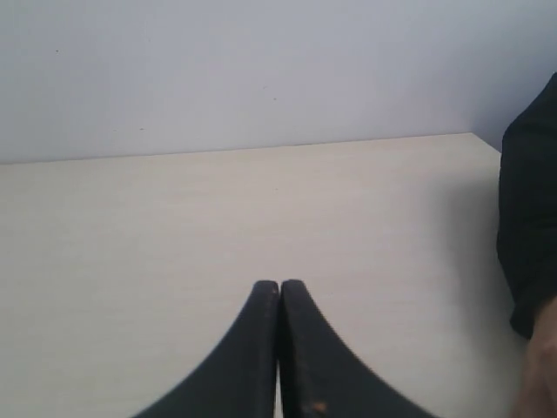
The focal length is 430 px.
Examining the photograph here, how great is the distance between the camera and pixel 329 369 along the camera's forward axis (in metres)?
0.075

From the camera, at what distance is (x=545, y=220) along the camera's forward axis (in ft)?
1.178

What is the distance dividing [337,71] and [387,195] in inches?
8.46

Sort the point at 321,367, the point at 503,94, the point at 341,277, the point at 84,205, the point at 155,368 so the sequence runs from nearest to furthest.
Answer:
the point at 321,367 < the point at 155,368 < the point at 341,277 < the point at 84,205 < the point at 503,94

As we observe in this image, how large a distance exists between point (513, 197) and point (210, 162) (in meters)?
0.418

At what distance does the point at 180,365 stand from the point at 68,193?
1.136 ft

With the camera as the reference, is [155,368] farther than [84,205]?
No

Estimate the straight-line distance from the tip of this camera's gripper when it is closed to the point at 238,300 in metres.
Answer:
0.295

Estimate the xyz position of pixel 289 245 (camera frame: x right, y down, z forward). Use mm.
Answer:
(13, 59, 478)

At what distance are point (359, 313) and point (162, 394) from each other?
178mm

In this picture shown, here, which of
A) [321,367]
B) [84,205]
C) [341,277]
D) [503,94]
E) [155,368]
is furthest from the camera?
[503,94]

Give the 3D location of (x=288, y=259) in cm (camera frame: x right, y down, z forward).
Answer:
(1.2, 7.1, 45.6)

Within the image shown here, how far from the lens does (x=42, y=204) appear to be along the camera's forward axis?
1.841 feet

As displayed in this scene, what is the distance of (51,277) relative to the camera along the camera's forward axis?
0.436 m

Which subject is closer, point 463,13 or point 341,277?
point 341,277

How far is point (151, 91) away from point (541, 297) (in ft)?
1.787

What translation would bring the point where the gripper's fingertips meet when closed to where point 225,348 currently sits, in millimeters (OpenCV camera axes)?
(-11, -4, -38)

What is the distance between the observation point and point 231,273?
43.7 cm

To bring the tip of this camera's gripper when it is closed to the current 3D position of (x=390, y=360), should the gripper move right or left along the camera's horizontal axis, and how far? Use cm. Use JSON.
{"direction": "right", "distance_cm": 8.9}

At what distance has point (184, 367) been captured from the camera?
1.120ft

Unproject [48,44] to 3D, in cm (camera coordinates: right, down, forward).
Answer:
(-30.8, -19.8, 58.3)

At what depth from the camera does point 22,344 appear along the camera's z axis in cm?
36.1

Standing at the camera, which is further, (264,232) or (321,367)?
(264,232)

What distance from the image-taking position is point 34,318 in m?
0.387

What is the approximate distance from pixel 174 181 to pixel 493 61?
527mm

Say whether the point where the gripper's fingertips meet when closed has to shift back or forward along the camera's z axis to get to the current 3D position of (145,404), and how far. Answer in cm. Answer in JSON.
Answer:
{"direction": "forward", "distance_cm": 19.4}

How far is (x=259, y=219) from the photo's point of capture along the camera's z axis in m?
0.521
